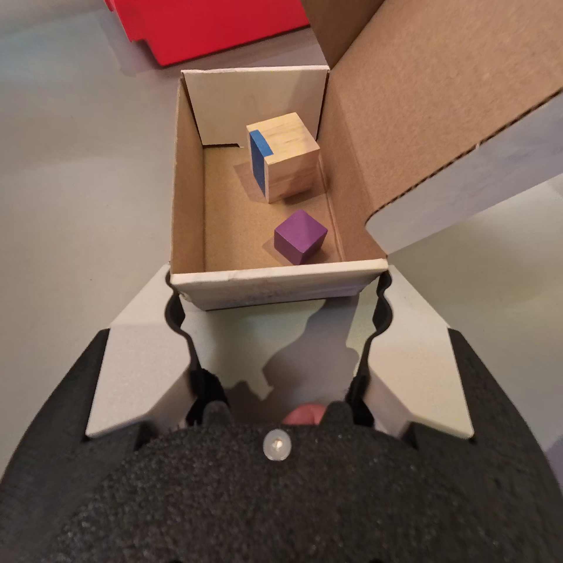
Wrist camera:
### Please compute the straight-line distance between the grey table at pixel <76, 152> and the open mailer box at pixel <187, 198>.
My estimate is 14.5 cm.

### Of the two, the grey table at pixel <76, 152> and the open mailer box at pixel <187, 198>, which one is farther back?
The grey table.

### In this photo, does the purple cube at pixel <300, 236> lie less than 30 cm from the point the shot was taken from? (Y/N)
Y

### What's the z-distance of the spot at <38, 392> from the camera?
I'd say 13.9 cm.

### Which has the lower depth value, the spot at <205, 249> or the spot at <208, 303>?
That would be the spot at <208, 303>.

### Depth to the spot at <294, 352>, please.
Approximately 15.1 cm.

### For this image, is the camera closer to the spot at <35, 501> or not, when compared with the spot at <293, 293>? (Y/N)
Y

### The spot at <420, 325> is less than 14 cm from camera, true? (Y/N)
Y

